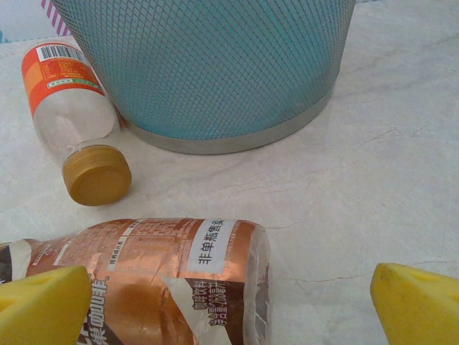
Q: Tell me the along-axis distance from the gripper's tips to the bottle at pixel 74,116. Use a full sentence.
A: The bottle at pixel 74,116 lies ahead of the gripper tips, along the gripper axis, by 127 millimeters.
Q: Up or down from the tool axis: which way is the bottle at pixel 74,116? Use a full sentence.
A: In the end effector's frame, the vertical direction toward the bottle at pixel 74,116 is up.
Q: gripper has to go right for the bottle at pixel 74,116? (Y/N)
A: N
